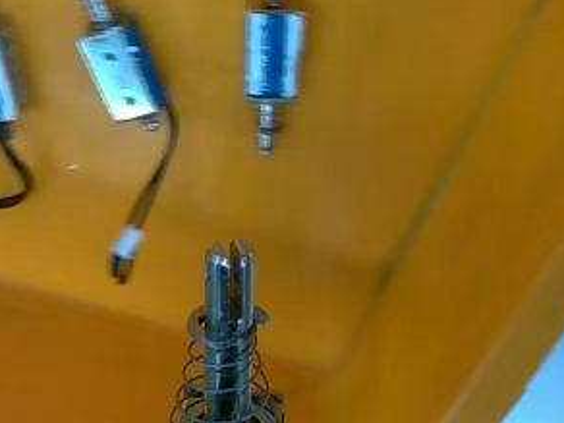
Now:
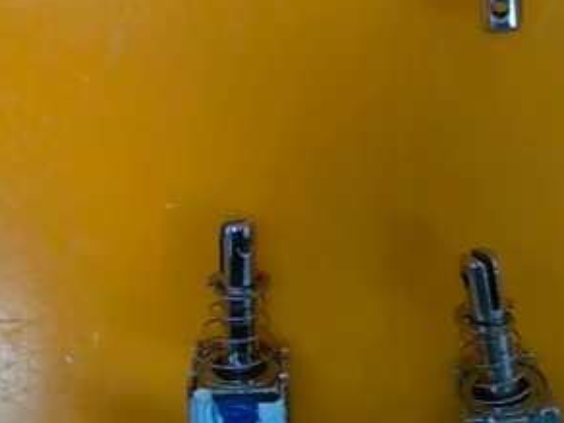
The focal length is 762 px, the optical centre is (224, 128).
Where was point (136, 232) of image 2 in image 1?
out of view
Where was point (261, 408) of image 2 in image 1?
out of view
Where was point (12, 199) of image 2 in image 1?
out of view
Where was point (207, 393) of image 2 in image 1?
out of view
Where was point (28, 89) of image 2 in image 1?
out of view
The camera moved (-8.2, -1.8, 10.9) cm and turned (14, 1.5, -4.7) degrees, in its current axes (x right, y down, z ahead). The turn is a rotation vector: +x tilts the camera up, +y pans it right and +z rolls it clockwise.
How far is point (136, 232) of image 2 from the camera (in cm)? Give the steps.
Same point in image 1: out of view, so can't triangulate
Depth ≈ 11.9 cm
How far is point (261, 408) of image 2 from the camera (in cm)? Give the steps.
Same point in image 1: out of view, so can't triangulate
Depth ≈ 11.2 cm
